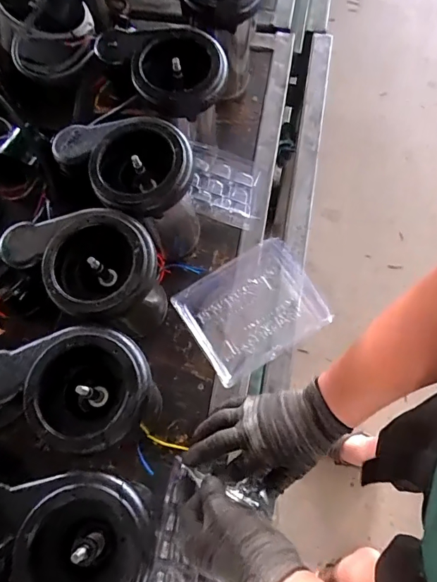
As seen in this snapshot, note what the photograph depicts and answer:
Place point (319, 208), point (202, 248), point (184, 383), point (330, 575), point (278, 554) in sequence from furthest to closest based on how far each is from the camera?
point (319, 208), point (330, 575), point (202, 248), point (184, 383), point (278, 554)

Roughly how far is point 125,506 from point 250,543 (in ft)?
0.395

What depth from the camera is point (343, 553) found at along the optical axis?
1.202 meters

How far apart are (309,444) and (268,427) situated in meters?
0.049

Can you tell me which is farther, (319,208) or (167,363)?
(319,208)

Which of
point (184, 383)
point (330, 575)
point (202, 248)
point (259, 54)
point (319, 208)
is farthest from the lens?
point (319, 208)

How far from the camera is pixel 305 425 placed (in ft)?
1.617

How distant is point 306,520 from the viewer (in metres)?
1.245

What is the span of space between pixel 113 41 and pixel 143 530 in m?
0.555

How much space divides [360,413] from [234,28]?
1.726ft

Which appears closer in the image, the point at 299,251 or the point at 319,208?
the point at 299,251

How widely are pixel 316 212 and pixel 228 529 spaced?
1298mm

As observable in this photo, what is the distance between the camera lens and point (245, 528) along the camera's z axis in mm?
409

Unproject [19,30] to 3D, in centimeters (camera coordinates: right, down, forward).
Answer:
(-29.1, -38.1, 63.0)

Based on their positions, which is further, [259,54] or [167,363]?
[259,54]

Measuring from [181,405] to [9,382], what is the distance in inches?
9.35

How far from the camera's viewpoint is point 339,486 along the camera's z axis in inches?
49.44

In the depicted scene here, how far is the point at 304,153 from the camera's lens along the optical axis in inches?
27.26

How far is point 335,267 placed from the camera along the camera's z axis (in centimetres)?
150.1

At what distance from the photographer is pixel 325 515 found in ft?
4.066

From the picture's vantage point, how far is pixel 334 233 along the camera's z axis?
153.2 centimetres

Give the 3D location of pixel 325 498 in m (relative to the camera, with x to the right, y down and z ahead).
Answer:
(0.312, 0.603, 1.251)

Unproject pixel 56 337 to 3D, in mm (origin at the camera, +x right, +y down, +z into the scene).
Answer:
(-161, 47, 429)
